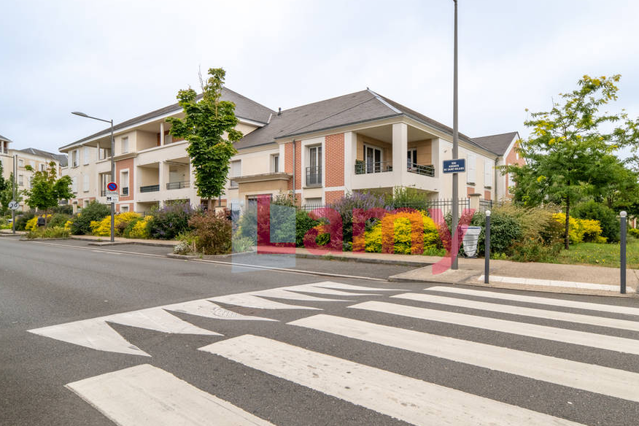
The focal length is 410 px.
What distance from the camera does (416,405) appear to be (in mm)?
2858

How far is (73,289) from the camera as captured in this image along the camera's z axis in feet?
27.0

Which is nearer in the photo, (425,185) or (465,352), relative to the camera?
(465,352)

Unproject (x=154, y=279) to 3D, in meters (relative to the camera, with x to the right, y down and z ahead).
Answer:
(-3.69, 1.51, 9.46)

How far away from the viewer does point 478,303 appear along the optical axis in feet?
20.4

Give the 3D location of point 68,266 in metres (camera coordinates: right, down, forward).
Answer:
(-7.02, 1.54, 12.03)

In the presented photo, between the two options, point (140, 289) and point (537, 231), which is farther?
point (537, 231)

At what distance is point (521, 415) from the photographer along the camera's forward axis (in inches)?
104

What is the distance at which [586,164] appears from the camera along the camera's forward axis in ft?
45.2

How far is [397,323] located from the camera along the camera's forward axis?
16.6 feet

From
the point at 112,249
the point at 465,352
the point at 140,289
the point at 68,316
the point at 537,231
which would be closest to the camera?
the point at 465,352

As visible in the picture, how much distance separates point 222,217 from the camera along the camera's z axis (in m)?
16.2

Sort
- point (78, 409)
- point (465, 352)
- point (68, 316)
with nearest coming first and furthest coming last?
point (78, 409) < point (465, 352) < point (68, 316)

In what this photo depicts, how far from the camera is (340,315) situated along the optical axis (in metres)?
5.57

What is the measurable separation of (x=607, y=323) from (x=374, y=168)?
18.5 metres

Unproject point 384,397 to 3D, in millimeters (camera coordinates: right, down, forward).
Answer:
(504, 1412, 3008)

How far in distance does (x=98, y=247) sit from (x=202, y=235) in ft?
29.4

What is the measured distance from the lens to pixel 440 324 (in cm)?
494

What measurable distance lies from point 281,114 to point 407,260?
23041 mm

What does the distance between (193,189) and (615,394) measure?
30486 millimetres

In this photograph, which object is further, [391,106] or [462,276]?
[391,106]

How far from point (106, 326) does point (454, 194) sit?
27.8ft

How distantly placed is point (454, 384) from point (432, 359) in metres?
0.55
